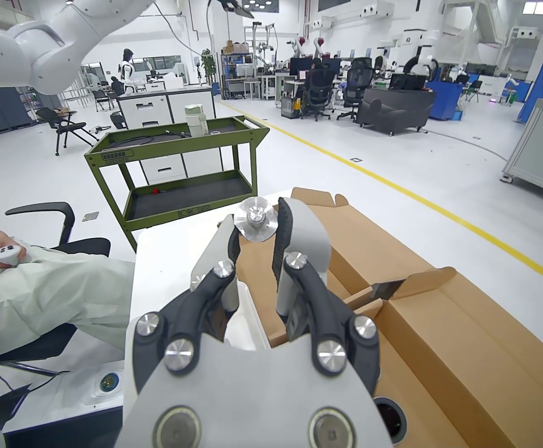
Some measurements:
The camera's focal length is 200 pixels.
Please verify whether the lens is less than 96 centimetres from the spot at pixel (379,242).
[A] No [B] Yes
[B]
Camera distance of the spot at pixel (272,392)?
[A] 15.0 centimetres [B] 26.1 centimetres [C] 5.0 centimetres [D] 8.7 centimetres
[C]
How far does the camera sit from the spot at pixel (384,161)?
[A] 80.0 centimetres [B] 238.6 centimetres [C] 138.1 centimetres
[B]
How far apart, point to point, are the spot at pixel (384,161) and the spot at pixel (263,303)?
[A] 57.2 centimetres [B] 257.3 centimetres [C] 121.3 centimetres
[B]
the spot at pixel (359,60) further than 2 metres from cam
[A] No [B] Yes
[B]
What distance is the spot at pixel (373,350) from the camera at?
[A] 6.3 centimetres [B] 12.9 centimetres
[A]
